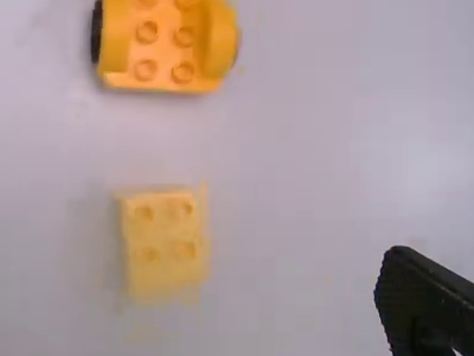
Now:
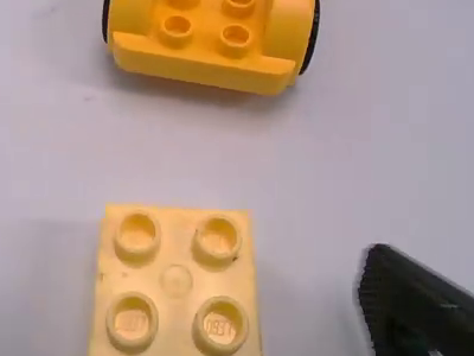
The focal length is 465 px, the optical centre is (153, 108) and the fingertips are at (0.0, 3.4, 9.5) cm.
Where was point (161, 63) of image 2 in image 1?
[137, 89]
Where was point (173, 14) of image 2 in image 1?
[143, 55]
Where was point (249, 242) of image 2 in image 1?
[198, 210]
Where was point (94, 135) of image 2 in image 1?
[95, 134]
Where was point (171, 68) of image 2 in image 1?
[142, 90]
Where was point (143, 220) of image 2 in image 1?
[145, 208]
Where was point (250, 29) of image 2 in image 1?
[193, 55]
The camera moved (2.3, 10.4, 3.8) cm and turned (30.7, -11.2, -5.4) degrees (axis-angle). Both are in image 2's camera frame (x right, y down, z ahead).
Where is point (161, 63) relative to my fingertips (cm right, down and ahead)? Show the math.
In image 1: (137, 89)
Lens distortion: small
Without the rotation = (137, 89) rotated by (-30.7, 11.2, 5.4) degrees = (224, 364)
Parallax in y = 364 - 63 = 301 px
Pixels from centre = 364 - 108 = 256 px
Depth = (focal length * move down - pixels from centre * move ahead) / parallax = (465 * 10.4 - 256 * 3.8) / 301 = (4836 - 972.8) / 301 = 3863.2 / 301 = 12.8 cm
Right of the camera = (x - centre x) * depth / focal length = (161 - 153) * 12.8 / 465 = 0.2 cm
Down from the camera = (y - centre y) * depth / focal length = (63 - 108) * 12.8 / 465 = -1.2 cm
Offset = (right, down, depth) - fingertips = (0.2, -1.2, 12.8) - (0.0, 3.4, 9.5) = (0.2, -4.6, 3.3) cm
Between the fingers? no
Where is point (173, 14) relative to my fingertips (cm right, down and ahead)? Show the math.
In image 1: (143, 55)
Lens distortion: small
Without the rotation = (143, 55) rotated by (-30.7, 11.2, 5.4) degrees = (233, 323)
Parallax in y = 323 - 14 = 309 px
Pixels from centre = 323 - 108 = 215 px
Depth = (focal length * move down - pixels from centre * move ahead) / parallax = (465 * 10.4 - 215 * 3.8) / 309 = (4836 - 817) / 309 = 4019 / 309 = 13.0 cm
Right of the camera = (x - centre x) * depth / focal length = (173 - 153) * 13.0 / 465 = 0.6 cm
Down from the camera = (y - centre y) * depth / focal length = (14 - 108) * 13.0 / 465 = -2.6 cm
Offset = (right, down, depth) - fingertips = (0.6, -2.6, 13.0) - (0.0, 3.4, 9.5) = (0.6, -6.0, 3.5) cm
Between the fingers? no
